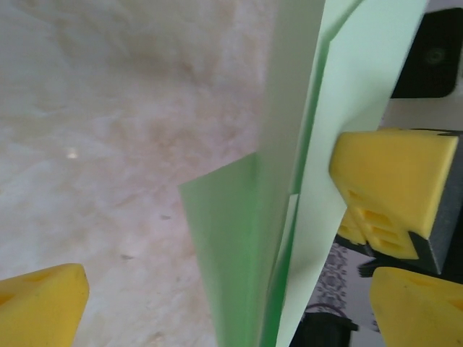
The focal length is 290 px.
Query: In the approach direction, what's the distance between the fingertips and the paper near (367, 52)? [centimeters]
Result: Approx. 2.8 cm.
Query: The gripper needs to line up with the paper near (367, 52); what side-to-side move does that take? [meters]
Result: 0.043 m to the right.
